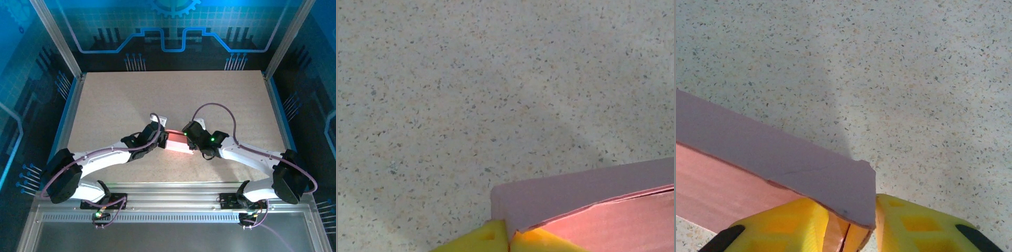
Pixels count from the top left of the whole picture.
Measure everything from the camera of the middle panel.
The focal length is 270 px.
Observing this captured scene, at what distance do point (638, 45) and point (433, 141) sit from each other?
0.239m

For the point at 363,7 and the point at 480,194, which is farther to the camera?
the point at 363,7

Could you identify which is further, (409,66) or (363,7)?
(363,7)

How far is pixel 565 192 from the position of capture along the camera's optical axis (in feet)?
0.349

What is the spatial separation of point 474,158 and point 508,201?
4.80 inches

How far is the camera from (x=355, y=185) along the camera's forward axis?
0.649 feet

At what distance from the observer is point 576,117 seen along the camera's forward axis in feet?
0.812

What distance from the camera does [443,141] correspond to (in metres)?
0.222

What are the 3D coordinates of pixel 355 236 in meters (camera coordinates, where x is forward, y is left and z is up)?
(0.183, 0.104, -0.076)

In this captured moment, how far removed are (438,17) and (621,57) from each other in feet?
0.633

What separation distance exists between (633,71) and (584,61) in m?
0.053

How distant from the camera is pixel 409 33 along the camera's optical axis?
0.868ft

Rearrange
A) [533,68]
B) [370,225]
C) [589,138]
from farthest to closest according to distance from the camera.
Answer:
[533,68], [589,138], [370,225]

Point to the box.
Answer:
(631, 212)

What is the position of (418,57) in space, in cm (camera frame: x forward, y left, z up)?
(25.4, 8.1, 6.4)

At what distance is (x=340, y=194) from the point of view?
194mm

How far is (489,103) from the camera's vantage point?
9.55 inches

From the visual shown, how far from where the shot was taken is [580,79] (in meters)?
0.267
